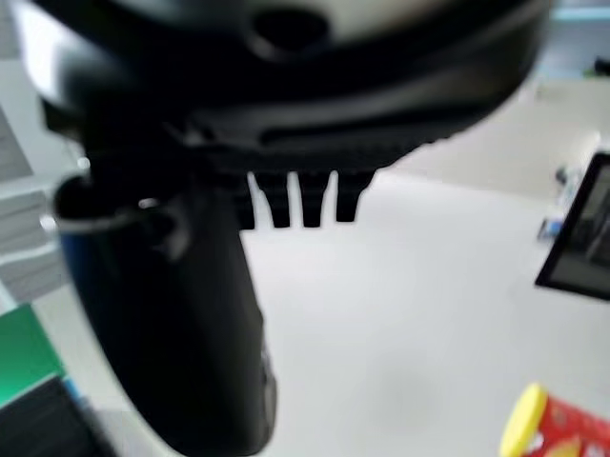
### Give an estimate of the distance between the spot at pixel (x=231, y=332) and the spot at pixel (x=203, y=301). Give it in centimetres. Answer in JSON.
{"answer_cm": 1.2}

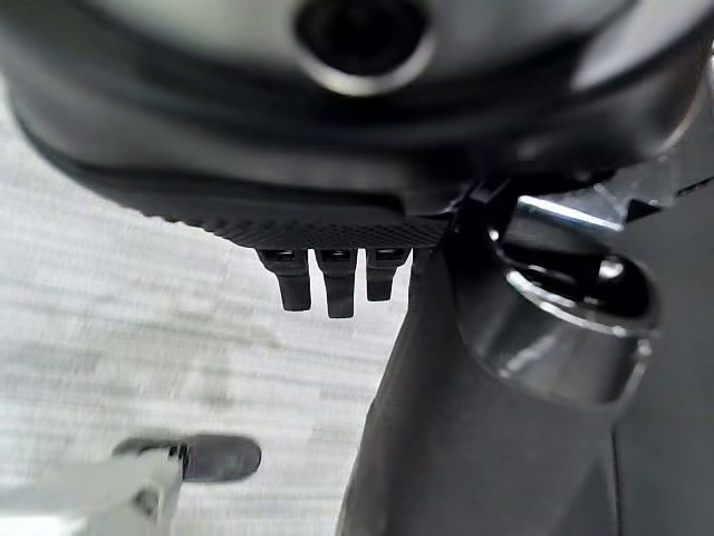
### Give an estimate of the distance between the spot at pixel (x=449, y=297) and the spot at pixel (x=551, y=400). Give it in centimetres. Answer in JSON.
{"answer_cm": 2.4}

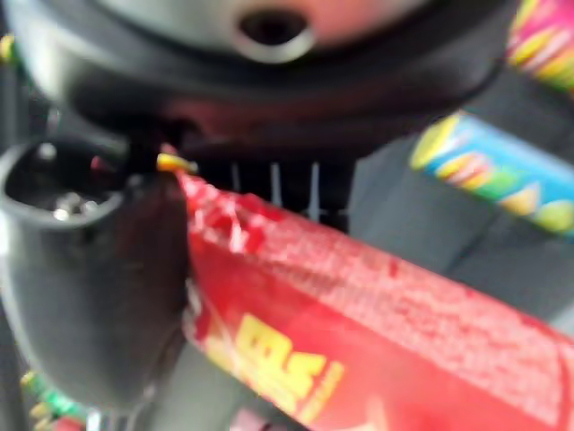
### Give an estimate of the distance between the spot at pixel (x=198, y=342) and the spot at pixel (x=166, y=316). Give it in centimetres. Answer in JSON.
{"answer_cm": 2.0}

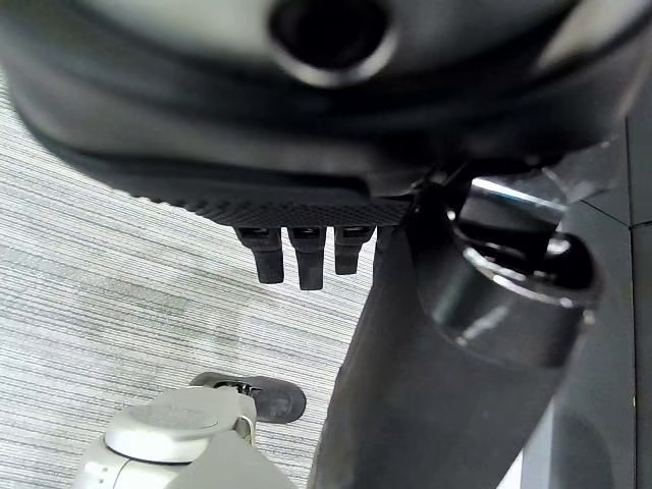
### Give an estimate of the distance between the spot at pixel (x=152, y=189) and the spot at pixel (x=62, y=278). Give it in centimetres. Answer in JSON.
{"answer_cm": 53.5}

